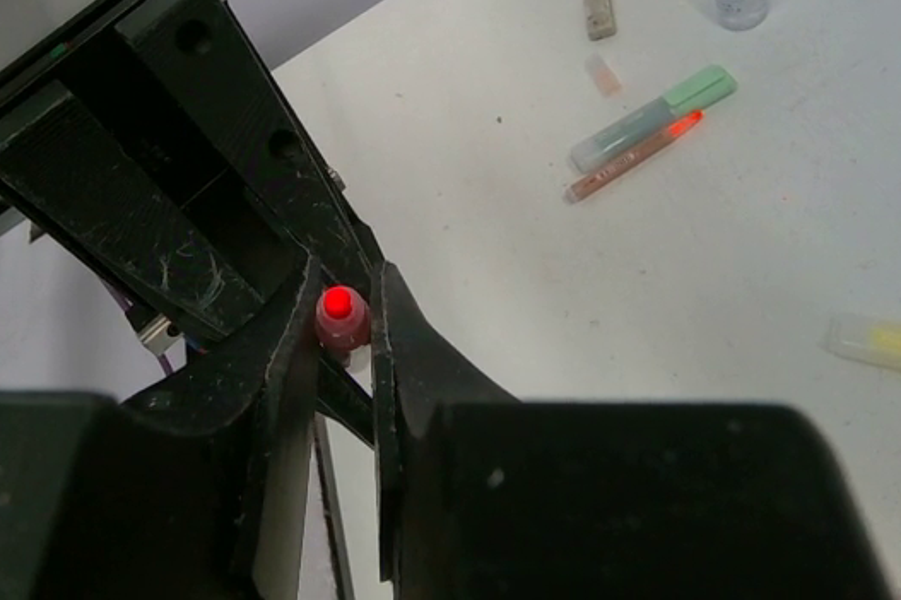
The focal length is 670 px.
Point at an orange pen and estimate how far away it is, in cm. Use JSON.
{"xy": [626, 161], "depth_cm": 46.6}
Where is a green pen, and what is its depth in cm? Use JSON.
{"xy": [710, 84], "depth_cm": 45.5}
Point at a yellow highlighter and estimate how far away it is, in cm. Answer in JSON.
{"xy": [874, 341], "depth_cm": 33.6}
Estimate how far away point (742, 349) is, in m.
0.37
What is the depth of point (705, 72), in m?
0.46
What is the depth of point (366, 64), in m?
0.69
